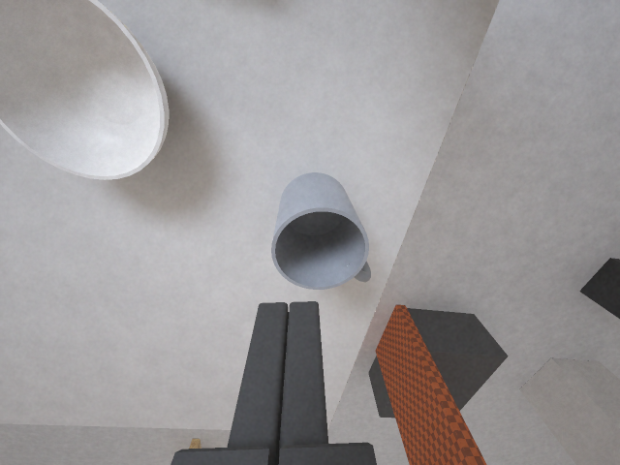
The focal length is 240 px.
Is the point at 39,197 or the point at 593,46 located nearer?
the point at 39,197

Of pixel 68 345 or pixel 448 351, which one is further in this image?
pixel 448 351

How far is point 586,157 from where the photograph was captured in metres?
1.102

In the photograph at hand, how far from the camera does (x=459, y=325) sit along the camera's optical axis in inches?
57.69

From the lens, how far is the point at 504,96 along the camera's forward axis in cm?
96.8

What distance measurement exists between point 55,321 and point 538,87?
1.585m

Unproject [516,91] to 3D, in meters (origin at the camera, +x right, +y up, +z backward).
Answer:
(0.833, 0.567, -0.961)

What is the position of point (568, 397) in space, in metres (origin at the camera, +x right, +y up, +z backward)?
(1.870, -1.197, -1.729)

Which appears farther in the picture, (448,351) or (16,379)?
(448,351)

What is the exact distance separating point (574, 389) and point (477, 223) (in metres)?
1.604

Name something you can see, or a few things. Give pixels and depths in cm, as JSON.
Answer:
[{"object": "bowl", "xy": [79, 88], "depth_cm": 20.4}, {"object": "mug", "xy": [320, 235], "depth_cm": 28.0}]

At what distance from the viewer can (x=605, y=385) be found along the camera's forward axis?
1.721m

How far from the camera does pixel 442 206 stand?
3.930 ft

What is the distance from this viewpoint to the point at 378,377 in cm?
169.0

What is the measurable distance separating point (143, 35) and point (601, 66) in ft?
5.069

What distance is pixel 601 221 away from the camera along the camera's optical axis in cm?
127.3

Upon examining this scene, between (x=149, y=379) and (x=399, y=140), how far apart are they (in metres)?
0.536

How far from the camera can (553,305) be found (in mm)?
1578
